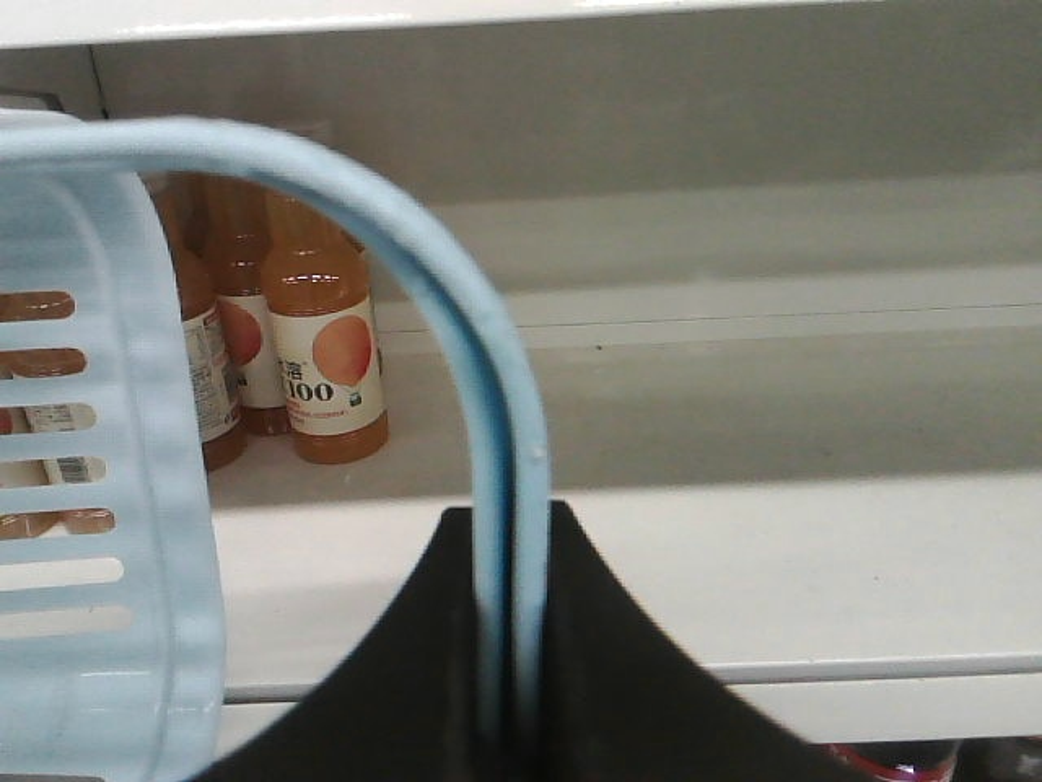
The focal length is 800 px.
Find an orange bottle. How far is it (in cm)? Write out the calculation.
Position in the image: (313, 272)
Opposite edges: (275, 331), (372, 318)
Span in the image = √((372 − 275)² + (331 − 318)²) = 98 px
Physical span ≈ 5.7 cm
Distance = focal length × physical span ÷ span in the image = 800 × 5.7 ÷ 98 = 46.5 cm
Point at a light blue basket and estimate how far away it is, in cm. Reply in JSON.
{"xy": [70, 724], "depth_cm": 24.7}
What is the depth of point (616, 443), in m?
0.52
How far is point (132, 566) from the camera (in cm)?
23.8
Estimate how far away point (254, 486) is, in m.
0.50
